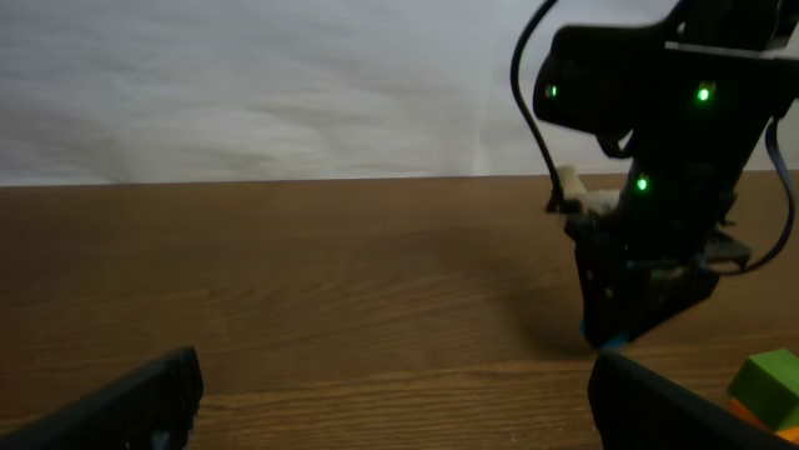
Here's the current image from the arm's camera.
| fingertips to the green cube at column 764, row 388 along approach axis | 10 cm |
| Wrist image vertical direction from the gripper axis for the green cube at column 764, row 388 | down |
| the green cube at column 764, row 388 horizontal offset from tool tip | right 20 cm |
